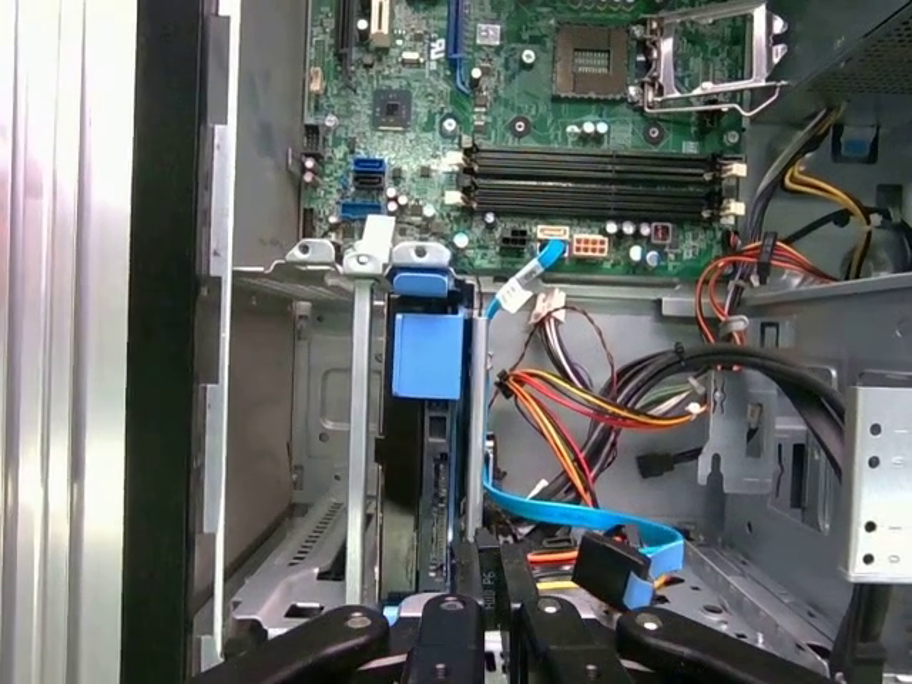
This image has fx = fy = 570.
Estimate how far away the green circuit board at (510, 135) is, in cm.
31.5
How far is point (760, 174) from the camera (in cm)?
32.2
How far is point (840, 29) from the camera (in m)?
0.248
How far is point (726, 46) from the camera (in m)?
0.312
